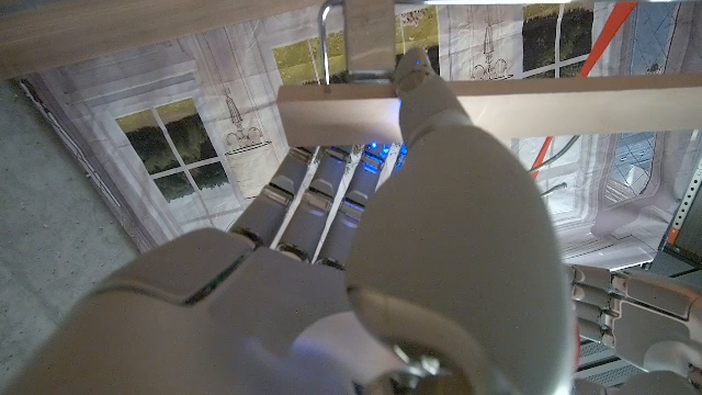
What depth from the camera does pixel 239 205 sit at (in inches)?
24.28

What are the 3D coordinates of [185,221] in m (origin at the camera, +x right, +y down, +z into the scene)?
(-0.434, 0.035, 0.624)

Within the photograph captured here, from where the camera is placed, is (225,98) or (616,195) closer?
(225,98)

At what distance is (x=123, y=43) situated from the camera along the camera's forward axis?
0.412 metres

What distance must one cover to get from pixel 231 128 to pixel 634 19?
937 millimetres

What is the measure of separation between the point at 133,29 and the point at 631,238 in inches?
52.92

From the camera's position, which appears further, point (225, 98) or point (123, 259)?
point (123, 259)

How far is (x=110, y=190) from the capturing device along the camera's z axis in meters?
0.570

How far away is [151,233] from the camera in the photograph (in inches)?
24.67

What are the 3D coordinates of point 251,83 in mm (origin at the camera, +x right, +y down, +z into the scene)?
(-217, -237, 510)

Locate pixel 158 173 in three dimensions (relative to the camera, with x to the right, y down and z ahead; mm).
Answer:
(-459, -70, 568)

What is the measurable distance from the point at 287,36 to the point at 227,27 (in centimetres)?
11.3

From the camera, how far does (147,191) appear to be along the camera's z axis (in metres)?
0.581

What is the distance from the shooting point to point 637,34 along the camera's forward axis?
56.5 centimetres

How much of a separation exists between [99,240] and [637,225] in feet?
5.015

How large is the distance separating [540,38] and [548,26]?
2.6 centimetres

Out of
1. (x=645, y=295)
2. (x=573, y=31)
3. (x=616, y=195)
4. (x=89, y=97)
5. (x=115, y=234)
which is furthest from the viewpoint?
(x=616, y=195)

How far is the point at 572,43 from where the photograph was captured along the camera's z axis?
55.0 cm

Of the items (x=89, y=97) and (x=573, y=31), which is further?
(x=573, y=31)

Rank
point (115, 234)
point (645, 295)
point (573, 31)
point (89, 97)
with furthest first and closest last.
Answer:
point (115, 234), point (573, 31), point (89, 97), point (645, 295)

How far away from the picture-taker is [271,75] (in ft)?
1.665

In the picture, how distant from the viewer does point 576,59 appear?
1.846 ft

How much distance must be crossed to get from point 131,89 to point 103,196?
0.261 metres
